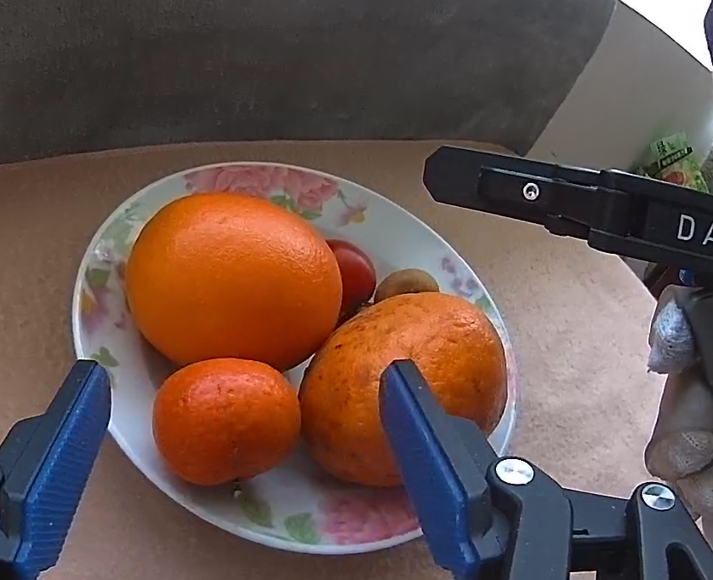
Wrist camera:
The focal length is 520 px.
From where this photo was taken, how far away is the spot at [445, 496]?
Maybe 3.2 in.
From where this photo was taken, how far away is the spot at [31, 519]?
Maybe 2.4 in.
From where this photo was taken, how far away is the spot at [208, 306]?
Maybe 6.0 in.
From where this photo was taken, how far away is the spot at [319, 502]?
Maybe 6.2 in.
